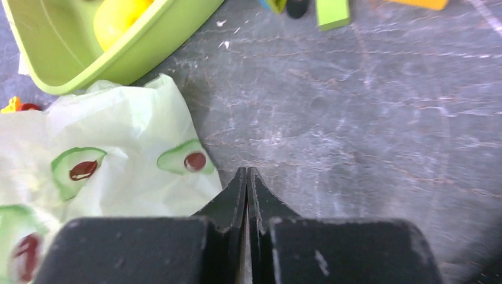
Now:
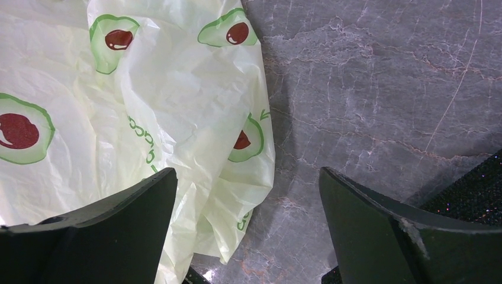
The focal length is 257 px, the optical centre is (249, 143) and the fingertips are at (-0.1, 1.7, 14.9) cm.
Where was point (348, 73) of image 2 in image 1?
[333, 179]
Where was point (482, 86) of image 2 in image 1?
[458, 197]
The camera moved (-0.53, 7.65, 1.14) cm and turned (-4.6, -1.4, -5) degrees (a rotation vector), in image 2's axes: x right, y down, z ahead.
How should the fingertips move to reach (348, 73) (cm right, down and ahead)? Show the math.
Match in image 1: (333, 179)
Lens distortion: small
Without the rotation = (333, 179) rotated by (4.6, 1.4, 5) degrees = (337, 166)
Shift in y = 166 - 73 = 93 px
Pixels from centre = 166 - 143 = 23 px
Depth = (focal length * move down - pixels from centre * move ahead) / shift = (257 * 7.65 - 23 * 1.14) / 93 = (1966.05 - 26.22) / 93 = 1939.83 / 93 = 20.9 cm
Right of the camera = (x - centre x) * depth / focal length = (348 - 249) * 20.9 / 257 = 8.1 cm
Down from the camera = (y - centre y) * depth / focal length = (73 - 143) * 20.9 / 257 = -5.7 cm
From the fingertips = (right, down, depth) - fingertips = (8.1, -5.7, 20.9) - (-0.1, 1.7, 14.9) = (8.2, -7.4, 6.0) cm
Is that point where the fingertips would close? no
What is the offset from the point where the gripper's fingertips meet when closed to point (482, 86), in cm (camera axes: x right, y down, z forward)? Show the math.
Match in image 1: (458, 197)
Lens distortion: small
Without the rotation = (458, 197) rotated by (4.6, 1.4, 5) degrees = (460, 195)
Shift in y = 195 - 86 = 109 px
Pixels from centre = 195 - 143 = 52 px
Depth = (focal length * move down - pixels from centre * move ahead) / shift = (257 * 7.65 - 52 * 1.14) / 109 = (1966.05 - 59.28) / 109 = 1906.77 / 109 = 17.5 cm
Right of the camera ≈ 16.1 cm
Down from the camera ≈ -3.9 cm
From the fingertips = (right, down, depth) - fingertips = (16.1, -3.9, 17.5) - (-0.1, 1.7, 14.9) = (16.2, -5.6, 2.6) cm
Is that point where the fingertips would close? no
